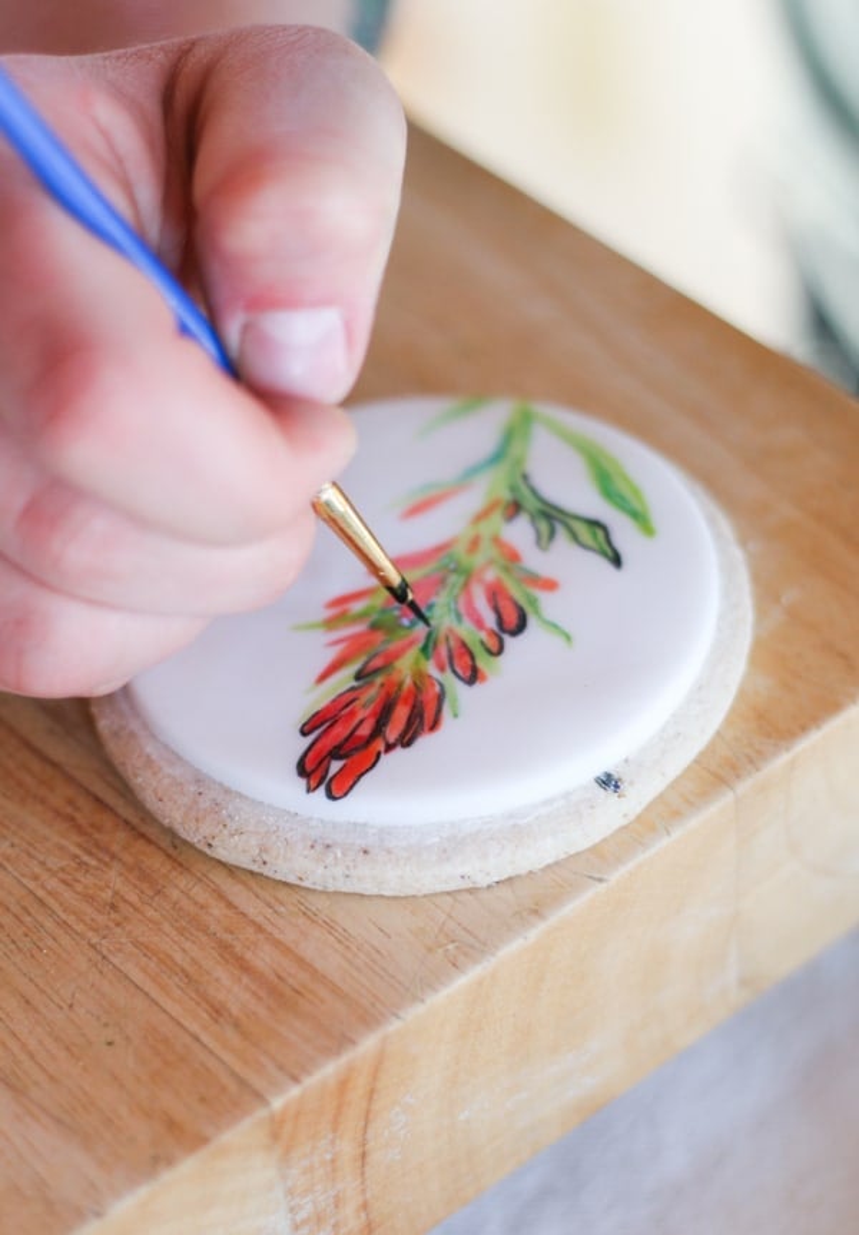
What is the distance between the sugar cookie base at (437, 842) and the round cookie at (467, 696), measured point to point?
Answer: 1.8 centimetres
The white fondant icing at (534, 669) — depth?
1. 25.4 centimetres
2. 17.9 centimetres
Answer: 1.
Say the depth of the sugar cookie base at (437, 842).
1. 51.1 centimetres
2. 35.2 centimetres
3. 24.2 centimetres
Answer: 3.
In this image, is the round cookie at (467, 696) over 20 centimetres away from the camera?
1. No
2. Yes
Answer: 2.
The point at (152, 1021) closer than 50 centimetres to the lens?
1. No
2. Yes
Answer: 2.
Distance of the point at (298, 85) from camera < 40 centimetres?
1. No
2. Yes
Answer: 2.
